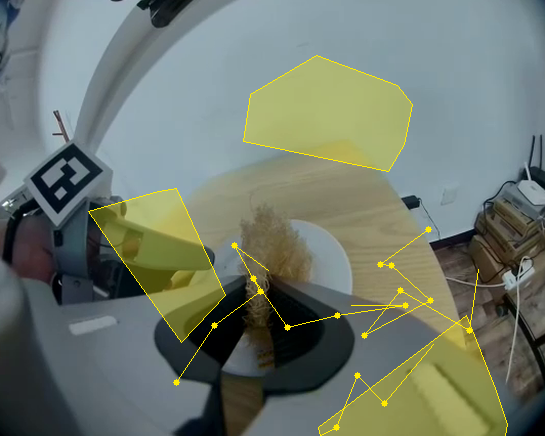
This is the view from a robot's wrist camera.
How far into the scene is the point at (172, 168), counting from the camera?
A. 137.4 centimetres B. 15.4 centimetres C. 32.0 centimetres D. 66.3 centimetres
D.
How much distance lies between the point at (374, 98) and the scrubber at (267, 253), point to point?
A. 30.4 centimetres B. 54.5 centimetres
B.
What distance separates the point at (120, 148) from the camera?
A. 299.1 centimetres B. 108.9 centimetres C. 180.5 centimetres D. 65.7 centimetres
D.
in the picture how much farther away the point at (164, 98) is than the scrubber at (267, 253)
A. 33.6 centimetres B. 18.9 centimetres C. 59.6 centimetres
A.
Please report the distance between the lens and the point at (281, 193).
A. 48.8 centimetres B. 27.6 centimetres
B.
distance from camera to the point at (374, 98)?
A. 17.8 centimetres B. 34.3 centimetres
B.
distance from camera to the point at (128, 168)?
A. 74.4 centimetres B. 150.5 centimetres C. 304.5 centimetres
A.
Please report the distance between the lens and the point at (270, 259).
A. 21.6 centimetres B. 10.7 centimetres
B.
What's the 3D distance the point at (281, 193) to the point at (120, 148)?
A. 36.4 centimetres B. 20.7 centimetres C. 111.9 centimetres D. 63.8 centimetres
C.
